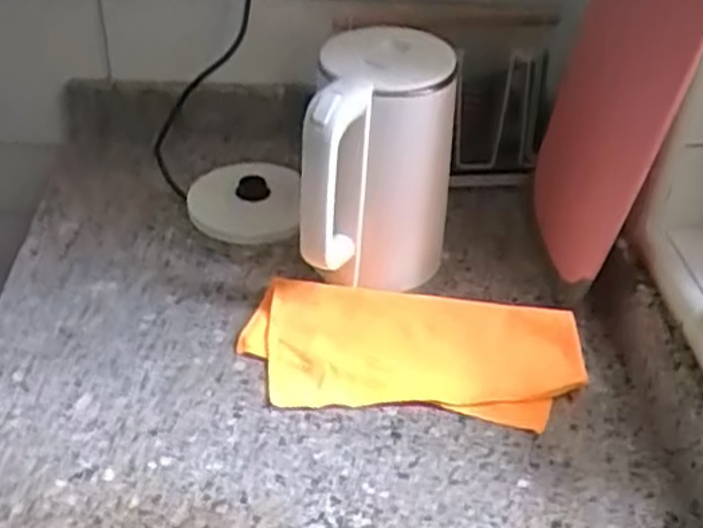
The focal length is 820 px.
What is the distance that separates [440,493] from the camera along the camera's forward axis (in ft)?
1.988

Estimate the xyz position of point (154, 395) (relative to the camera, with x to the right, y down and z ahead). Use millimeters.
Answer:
(-161, 108, 670)

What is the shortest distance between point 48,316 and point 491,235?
17.03 inches

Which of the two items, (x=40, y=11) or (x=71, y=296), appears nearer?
(x=71, y=296)

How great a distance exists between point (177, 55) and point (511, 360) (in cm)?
70.0

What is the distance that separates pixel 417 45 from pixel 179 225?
31.7 centimetres

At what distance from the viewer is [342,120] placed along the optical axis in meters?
0.684

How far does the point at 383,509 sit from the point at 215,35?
2.318 feet

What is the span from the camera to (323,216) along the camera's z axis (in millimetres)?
706

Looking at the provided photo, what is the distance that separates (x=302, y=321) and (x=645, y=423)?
0.306 m

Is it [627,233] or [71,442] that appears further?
[627,233]

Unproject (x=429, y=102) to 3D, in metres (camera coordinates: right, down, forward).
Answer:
(0.064, -0.130, 0.663)

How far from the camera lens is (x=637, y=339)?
70.6 centimetres

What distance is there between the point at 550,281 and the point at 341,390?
24.1 cm

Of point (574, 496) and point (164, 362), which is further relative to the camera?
point (164, 362)

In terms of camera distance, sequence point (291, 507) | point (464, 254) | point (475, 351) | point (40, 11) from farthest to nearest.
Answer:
1. point (40, 11)
2. point (464, 254)
3. point (475, 351)
4. point (291, 507)

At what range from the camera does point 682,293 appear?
0.663 metres

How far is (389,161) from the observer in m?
0.752

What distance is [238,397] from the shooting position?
26.50 inches

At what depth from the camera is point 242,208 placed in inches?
33.51

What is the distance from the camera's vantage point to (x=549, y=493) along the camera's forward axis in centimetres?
61.1

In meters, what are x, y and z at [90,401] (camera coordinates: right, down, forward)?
(-0.212, 0.111, 0.666)

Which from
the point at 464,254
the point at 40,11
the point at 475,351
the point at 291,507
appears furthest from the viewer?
the point at 40,11
